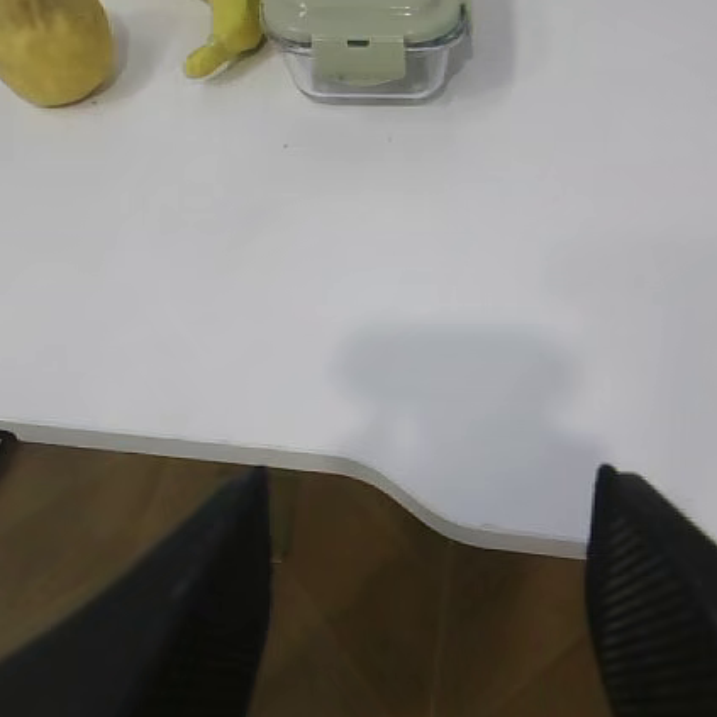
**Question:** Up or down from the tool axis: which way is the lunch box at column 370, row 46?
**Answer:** up

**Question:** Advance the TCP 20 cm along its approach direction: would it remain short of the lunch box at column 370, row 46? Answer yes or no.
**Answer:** Yes.

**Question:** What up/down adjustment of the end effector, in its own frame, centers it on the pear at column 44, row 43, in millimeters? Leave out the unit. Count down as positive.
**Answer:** -42

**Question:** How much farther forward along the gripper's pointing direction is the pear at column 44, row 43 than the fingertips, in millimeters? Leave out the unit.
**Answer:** 360

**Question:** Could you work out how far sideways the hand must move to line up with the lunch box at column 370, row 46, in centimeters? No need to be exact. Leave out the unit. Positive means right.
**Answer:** -2

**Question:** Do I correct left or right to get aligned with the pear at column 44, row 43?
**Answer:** left

